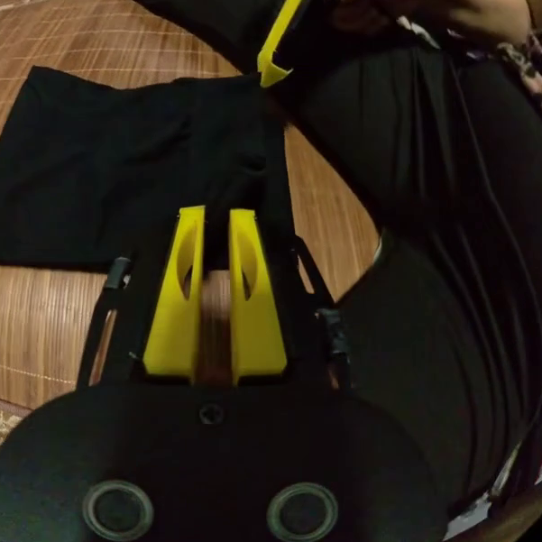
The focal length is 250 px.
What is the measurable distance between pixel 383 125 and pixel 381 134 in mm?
12

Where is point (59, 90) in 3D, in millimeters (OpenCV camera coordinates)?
(-285, -241, 205)

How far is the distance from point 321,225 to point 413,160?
147 mm

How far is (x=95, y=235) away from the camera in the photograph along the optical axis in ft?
0.695

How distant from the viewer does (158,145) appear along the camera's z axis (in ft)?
0.790

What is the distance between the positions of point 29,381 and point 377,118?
50.0 centimetres

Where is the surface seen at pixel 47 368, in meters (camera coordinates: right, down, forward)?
(-0.210, 0.113, 0.182)

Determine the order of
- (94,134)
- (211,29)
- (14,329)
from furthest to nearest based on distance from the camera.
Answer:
(211,29)
(94,134)
(14,329)

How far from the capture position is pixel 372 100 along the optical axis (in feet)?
0.872

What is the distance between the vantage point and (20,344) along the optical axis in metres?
0.173

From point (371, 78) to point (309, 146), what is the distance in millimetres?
132

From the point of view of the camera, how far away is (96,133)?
22.5 cm

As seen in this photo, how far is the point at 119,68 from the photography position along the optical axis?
25.8 centimetres

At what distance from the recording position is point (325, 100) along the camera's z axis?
0.959 ft

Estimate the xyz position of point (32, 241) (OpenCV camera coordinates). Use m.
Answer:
(-0.241, -0.018, 0.182)

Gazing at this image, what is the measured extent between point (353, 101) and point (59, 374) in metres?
0.461

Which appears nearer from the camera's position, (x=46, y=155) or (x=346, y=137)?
(x=46, y=155)

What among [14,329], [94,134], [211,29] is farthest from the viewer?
[211,29]

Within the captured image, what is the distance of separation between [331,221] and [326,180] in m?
0.061

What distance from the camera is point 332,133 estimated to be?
31.9 cm

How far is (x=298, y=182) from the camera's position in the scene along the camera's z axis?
0.322 meters

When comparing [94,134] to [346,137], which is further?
[346,137]

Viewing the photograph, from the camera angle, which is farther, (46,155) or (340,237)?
(340,237)
